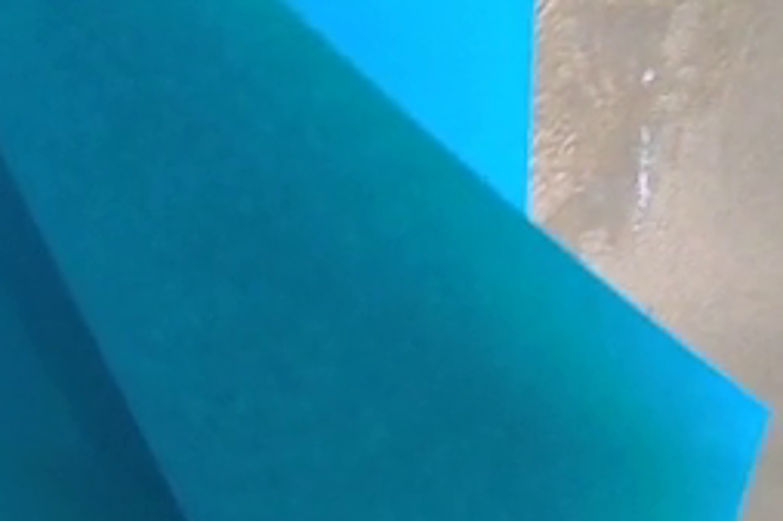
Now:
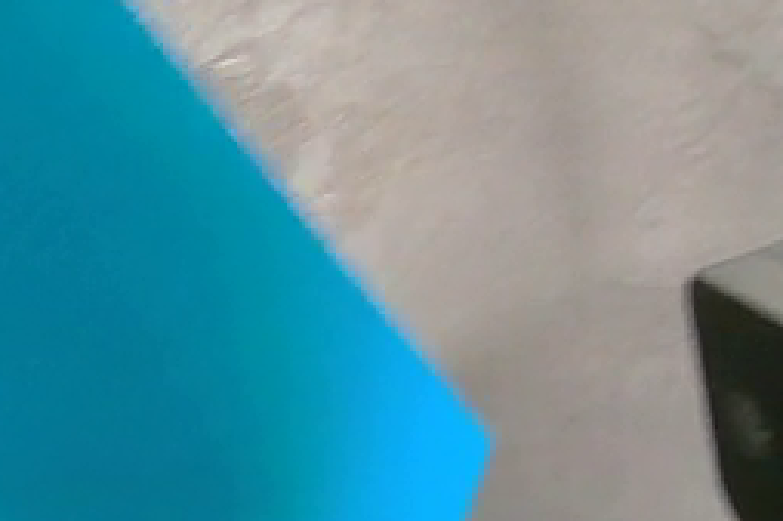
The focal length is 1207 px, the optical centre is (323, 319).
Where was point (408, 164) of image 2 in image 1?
[749, 50]
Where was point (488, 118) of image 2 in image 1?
out of view
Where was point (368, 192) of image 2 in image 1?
[717, 70]
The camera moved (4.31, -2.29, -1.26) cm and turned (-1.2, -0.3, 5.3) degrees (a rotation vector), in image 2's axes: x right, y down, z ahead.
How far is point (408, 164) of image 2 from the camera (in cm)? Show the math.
Match in image 1: (749, 50)
Lens distortion: small
Corrected for the turn = (749, 50) rotated by (1.2, 0.3, -5.3) degrees = (730, -16)
Parallax in x = 730 - 408 = 322 px
Pixels from centre = 730 - 323 = 407 px
Depth = (focal length * move right - pixels from centre * move ahead) / parallax = (1207 * 4.31 - 407 * (-1.26)) / 322 = (5202.17 - (-512.82)) / 322 = 5714.99 / 322 = 17.7 cm
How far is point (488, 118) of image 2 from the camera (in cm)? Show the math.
Match in image 1: out of view, so can't triangulate
Depth: about 19.0 cm
